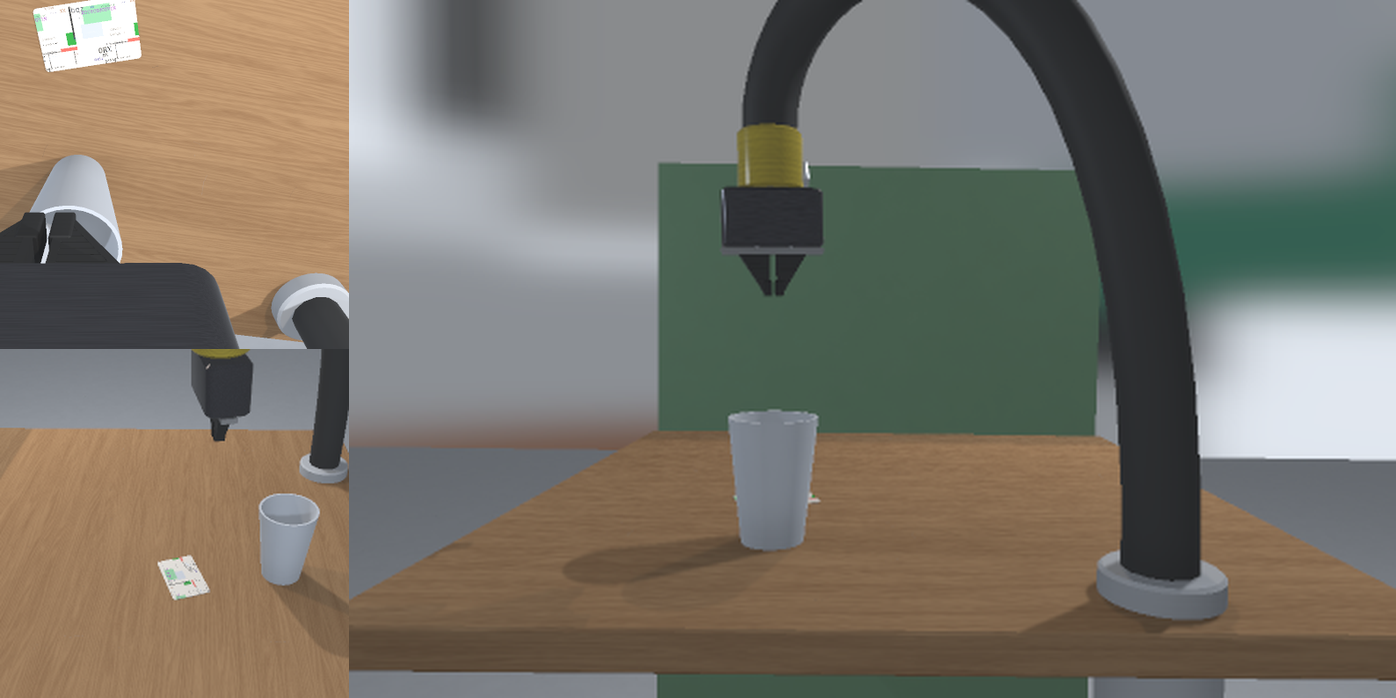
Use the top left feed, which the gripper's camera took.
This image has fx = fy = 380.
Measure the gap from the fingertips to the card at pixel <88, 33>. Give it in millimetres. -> 225 millimetres
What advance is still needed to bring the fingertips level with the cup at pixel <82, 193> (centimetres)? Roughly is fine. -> 13 centimetres
